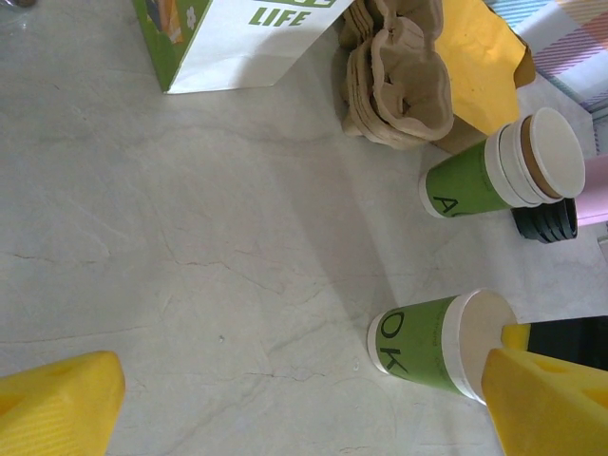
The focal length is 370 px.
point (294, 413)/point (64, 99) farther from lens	point (294, 413)
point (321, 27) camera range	0.288 m
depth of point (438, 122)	0.374 m
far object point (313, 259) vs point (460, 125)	point (460, 125)
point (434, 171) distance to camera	0.428 m
